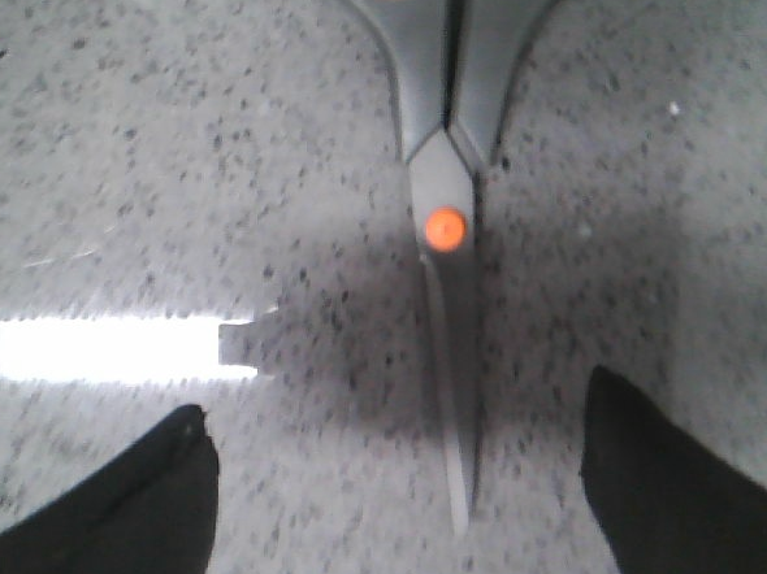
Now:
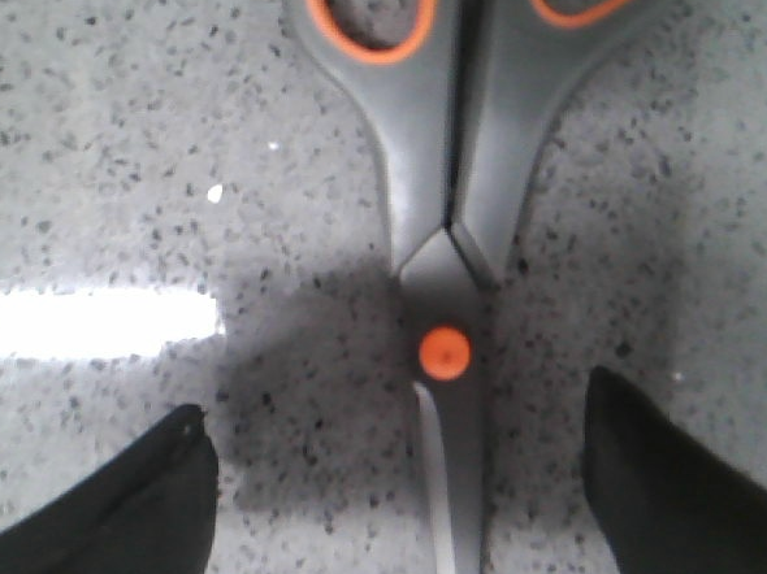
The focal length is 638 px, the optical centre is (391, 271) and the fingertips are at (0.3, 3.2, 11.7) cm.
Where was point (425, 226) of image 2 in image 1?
[428, 125]
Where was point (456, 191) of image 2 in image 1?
[452, 98]
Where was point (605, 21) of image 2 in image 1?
out of view
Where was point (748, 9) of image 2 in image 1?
out of view
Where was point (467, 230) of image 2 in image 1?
[461, 129]
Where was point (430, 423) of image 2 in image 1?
[433, 289]
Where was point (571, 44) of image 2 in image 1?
out of view
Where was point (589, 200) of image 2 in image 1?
[556, 109]
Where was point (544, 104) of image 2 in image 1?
[516, 24]
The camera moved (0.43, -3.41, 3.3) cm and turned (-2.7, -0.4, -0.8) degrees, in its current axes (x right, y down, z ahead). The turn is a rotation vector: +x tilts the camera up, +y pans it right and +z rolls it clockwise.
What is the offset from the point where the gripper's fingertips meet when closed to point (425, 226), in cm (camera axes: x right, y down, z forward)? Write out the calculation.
Match in image 1: (428, 125)
Lens distortion: small
Corrected for the turn = (428, 125) rotated by (2.7, 0.4, 0.8) degrees = (435, 93)
Disparity in y = 93 − 226 = -133 px
Pixels from centre = 93 − 271 = -178 px
Depth = (focal length × move down − pixels from centre × move ahead) ÷ disparity = (638 × (-3.41) − (-178) × 3.3) ÷ (-133) = (-2175.58 − (-587.4)) ÷ (-133) = -1588.18 ÷ (-133) = 11.9 cm
Right of the camera = (x − centre x) × depth ÷ focal length = (425 − 391) × 11.9 ÷ 638 = 0.6 cm
Down from the camera = (y − centre y) × depth ÷ focal length = (226 − 271) × 11.9 ÷ 638 = -0.8 cm
From the fingertips = (right, down, depth) − fingertips = (0.6, -0.8, 11.9) − (0.3, 3.2, 11.7) = (0.3, -4.0, 0.2) cm
Would closing now pinch that exact spot? no
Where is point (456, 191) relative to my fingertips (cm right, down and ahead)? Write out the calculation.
Match in image 1: (452, 98)
Lens distortion: small
Corrected for the turn = (452, 98) rotated by (2.7, 0.4, 0.8) degrees = (460, 66)
Disparity in y = 66 − 191 = -125 px
Pixels from centre = 66 − 271 = -205 px
Depth = (focal length × move down − pixels from centre × move ahead) ÷ disparity = (638 × (-3.41) − (-205) × 3.3) ÷ (-125) = (-2175.58 − (-676.5)) ÷ (-125) = -1499.08 ÷ (-125) = 12.0 cm
Right of the camera = (x − centre x) × depth ÷ focal length = (456 − 391) × 12.0 ÷ 638 = 1.2 cm
Down from the camera = (y − centre y) × depth ÷ focal length = (191 − 271) × 12.0 ÷ 638 = -1.5 cm
From the fingertips = (right, down, depth) − fingertips = (1.2, -1.5, 12.0) − (0.3, 3.2, 11.7) = (0.9, -4.7, 0.3) cm
Would closing now pinch that exact spot? no
